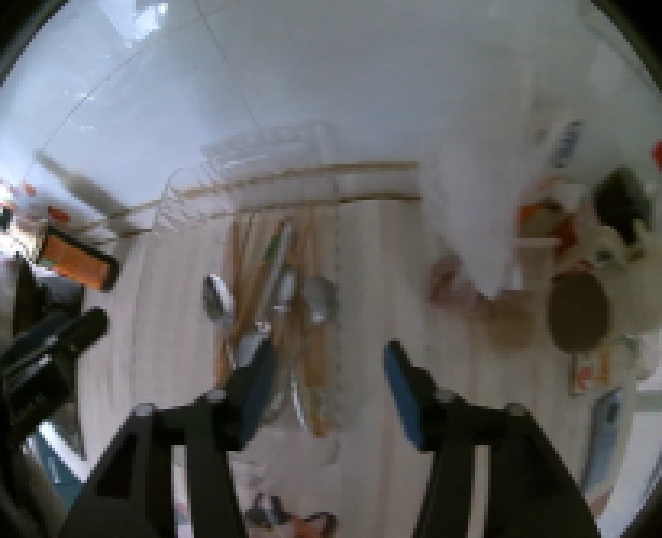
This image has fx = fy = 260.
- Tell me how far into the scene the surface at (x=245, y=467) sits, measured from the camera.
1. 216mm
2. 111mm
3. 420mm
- 1
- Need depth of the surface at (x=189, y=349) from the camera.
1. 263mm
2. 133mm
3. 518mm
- 1
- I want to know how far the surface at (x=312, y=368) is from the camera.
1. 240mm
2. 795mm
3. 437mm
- 1
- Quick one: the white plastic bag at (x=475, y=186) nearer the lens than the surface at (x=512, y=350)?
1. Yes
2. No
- 1
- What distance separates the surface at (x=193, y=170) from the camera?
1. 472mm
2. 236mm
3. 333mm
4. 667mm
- 2
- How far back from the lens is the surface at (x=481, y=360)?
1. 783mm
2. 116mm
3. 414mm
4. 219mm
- 4
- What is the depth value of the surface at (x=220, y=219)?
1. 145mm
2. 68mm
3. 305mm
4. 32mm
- 3
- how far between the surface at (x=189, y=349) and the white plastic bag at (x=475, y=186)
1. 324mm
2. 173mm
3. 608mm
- 1
